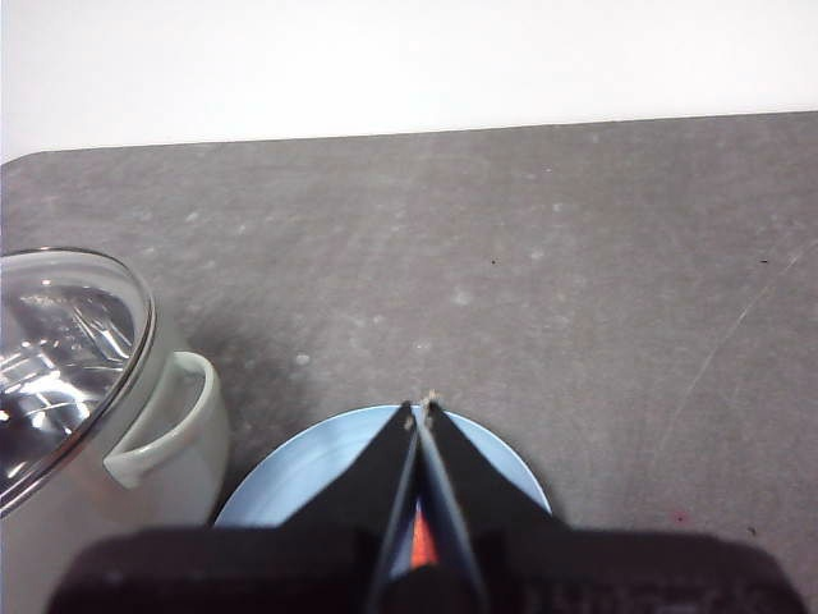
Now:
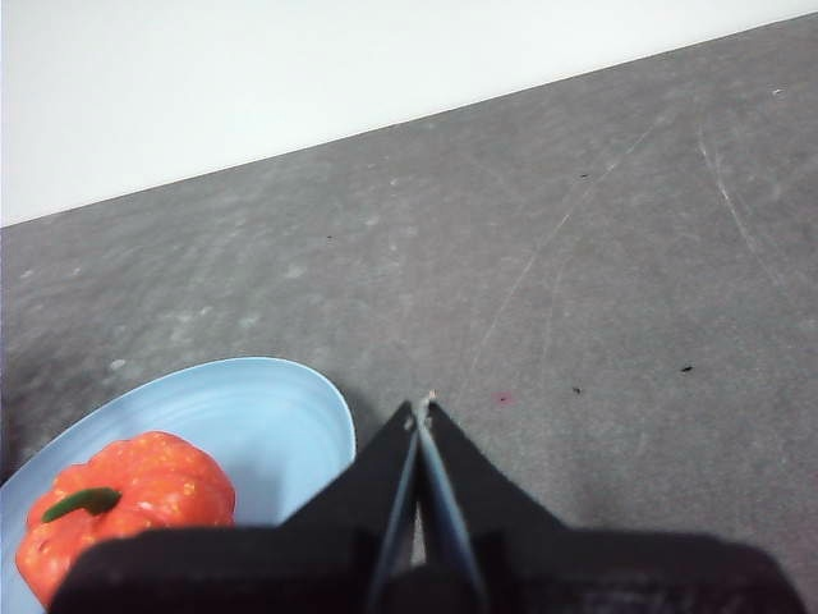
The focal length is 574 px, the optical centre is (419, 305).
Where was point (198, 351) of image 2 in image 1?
[377, 367]
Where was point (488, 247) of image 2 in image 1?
[662, 328]
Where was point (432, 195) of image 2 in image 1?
[600, 238]
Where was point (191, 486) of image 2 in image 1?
hidden
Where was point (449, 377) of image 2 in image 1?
[626, 477]
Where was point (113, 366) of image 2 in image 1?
[298, 360]
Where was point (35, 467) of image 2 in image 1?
[259, 471]
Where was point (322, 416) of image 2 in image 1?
hidden
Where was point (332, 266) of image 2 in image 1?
[500, 303]
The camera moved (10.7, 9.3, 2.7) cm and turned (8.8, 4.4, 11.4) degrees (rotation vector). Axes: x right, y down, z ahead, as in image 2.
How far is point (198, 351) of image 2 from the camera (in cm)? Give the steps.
Match in image 1: (377, 367)
Lens distortion: small
With the camera's turn undone = (377, 367) rotated by (-8.8, -4.4, -11.4) degrees = (353, 471)
Shift in x = 353 - 198 = 155 px
Pixels from centre = 353 - 419 = -66 px
Depth = (focal length × move right - pixels from centre × move ahead) / shift = (574 × 10.7 - (-66) × 2.7) / 155 = (6141.8 - (-178.2)) / 155 = 6320 / 155 = 40.8 cm
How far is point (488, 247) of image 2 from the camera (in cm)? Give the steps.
Match in image 1: (662, 328)
Lens distortion: small
With the camera's turn undone = (662, 328) rotated by (-8.8, -4.4, -11.4) degrees = (623, 371)
Shift in x = 623 - 488 = 135 px
Pixels from centre = 623 - 419 = 204 px
Depth = (focal length × move right - pixels from centre × move ahead) / shift = (574 × 10.7 - 204 × 2.7) / 135 = (6141.8 - 550.8) / 135 = 5591 / 135 = 41.4 cm
